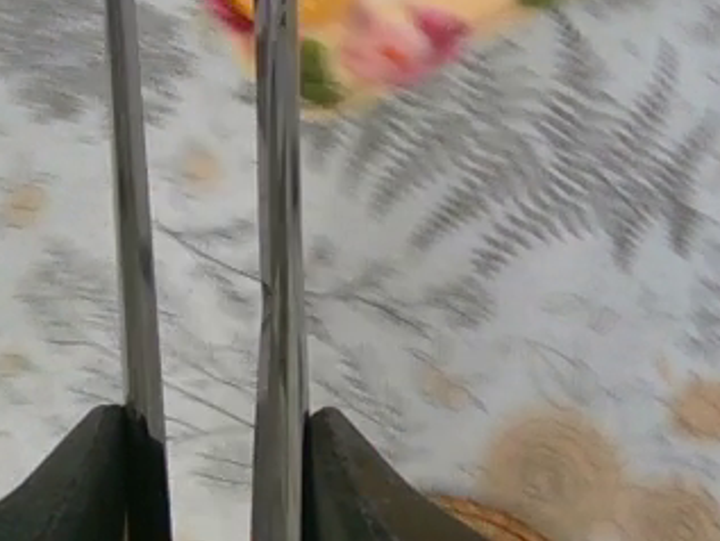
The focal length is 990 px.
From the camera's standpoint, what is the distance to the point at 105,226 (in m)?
0.330

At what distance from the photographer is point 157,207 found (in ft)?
1.085

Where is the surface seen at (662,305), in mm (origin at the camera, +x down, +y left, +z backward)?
(12, -95, -330)

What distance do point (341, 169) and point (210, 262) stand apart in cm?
5.4

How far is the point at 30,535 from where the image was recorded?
3.48 inches

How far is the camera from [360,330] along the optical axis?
326mm

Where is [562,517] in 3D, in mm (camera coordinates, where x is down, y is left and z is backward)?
(78, -62, -318)

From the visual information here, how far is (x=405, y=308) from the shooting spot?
328 millimetres

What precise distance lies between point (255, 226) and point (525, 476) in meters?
0.119

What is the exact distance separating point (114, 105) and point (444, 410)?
0.501 ft

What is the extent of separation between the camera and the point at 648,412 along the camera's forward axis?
1.065 feet

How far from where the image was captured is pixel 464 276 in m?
0.330

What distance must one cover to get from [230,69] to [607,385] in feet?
0.535

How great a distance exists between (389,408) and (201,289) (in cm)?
7.3

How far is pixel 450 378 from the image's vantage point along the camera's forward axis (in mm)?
325

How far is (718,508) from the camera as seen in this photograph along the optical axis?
32.0 centimetres

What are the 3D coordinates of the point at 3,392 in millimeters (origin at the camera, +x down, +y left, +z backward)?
(41, 121, -319)

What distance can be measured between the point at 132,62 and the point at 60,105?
3.0 cm
